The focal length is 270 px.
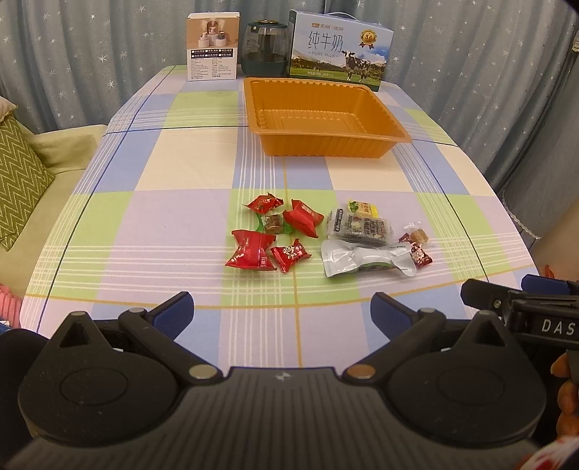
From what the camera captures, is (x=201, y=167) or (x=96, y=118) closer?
(x=201, y=167)

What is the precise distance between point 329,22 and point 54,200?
3.510ft

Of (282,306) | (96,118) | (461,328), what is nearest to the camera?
(461,328)

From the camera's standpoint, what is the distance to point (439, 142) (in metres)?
0.54

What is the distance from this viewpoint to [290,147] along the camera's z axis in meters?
0.41

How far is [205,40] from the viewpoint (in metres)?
0.54

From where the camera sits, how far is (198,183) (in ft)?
1.22

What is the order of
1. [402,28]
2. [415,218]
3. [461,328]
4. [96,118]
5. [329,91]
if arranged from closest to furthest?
[461,328] < [415,218] < [329,91] < [402,28] < [96,118]

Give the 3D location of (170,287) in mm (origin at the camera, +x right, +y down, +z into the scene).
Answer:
(-120, 62, 268)

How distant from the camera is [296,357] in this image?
237 millimetres

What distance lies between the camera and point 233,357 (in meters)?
0.23

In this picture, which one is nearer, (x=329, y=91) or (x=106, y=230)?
(x=106, y=230)

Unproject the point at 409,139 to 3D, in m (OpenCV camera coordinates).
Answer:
(0.216, -0.154, 0.407)

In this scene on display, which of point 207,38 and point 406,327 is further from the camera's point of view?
point 207,38

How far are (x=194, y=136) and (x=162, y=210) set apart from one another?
0.18m

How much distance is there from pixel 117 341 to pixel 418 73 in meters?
1.14

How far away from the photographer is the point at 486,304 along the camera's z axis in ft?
0.45

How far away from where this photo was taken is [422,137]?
0.55 meters

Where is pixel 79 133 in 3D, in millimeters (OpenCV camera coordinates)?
(-760, -358, 749)

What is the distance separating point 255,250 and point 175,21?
848 millimetres

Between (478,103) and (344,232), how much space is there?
1.19 meters

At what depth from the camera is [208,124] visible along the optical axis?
0.48 m

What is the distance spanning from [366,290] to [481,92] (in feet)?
4.02
